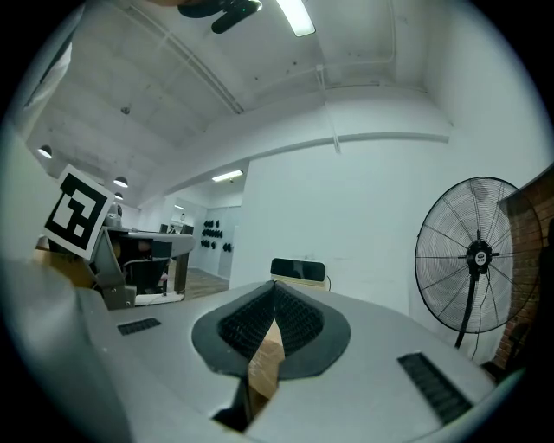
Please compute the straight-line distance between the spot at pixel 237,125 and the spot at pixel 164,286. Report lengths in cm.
Just about 279.8 centimetres.
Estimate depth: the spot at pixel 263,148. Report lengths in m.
Approximately 1.421 metres.
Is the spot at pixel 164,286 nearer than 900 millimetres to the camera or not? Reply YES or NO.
NO.
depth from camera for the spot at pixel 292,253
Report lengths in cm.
103.0 centimetres or so.
